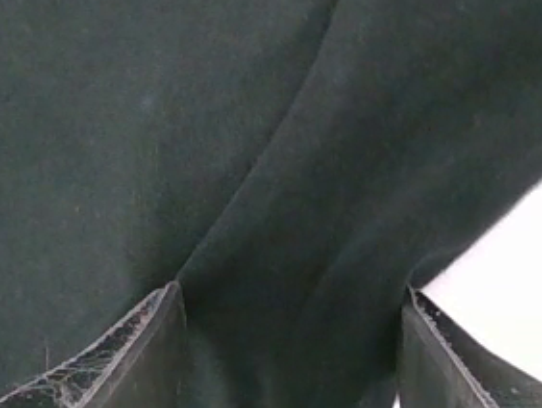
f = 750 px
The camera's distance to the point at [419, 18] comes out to 133 millimetres.
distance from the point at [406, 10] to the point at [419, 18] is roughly 3 millimetres
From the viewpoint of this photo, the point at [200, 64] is 146 millimetres away.
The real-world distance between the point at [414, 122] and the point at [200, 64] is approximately 43 millimetres.
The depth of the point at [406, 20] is 133 millimetres.
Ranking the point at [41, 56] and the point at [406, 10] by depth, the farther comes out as the point at [41, 56].
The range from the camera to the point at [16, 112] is 165 millimetres.
